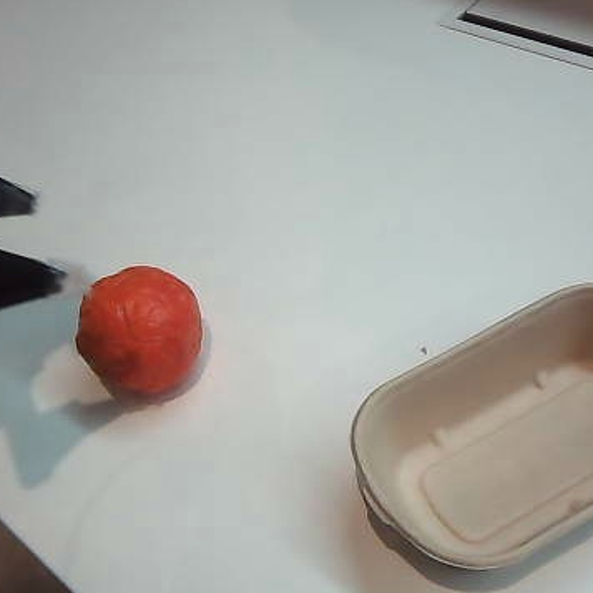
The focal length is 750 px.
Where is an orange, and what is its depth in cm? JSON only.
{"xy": [140, 318], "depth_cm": 42.6}
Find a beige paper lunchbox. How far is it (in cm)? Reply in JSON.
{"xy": [517, 434], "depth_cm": 41.8}
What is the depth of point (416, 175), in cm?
56.4
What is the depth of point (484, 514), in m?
0.393
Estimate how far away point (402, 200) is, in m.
0.549
